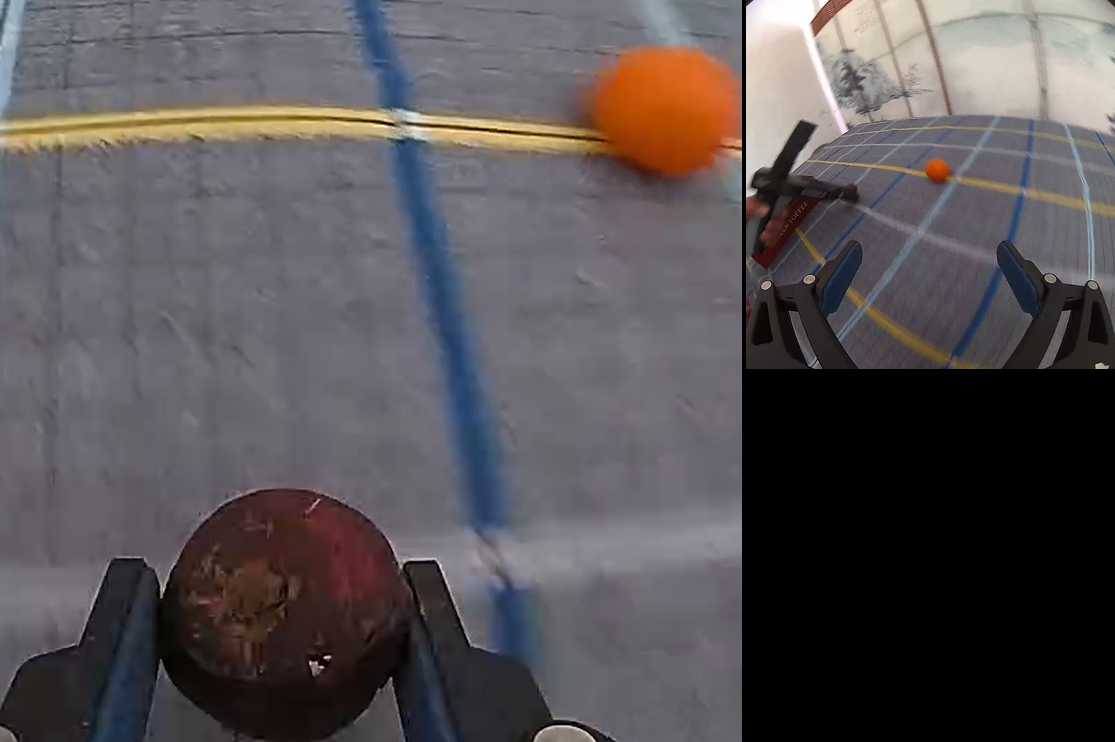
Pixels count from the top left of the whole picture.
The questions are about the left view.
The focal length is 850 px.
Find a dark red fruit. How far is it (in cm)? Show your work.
Pixel: (286, 616)
Opposite edges: (206, 712), (363, 516)
Span in pixels = √((363 − 206)² + (712 − 516)²) = 251 px
Actual span ≈ 3.4 cm
Depth = focal length × actual span / span in pixels = 850 × 3.4 / 251 = 11.5 cm
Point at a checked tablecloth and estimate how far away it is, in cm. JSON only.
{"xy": [127, 282], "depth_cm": 17.6}
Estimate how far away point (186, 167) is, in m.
0.192
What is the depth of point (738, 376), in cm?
17.7
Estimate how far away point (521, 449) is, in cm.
16.4
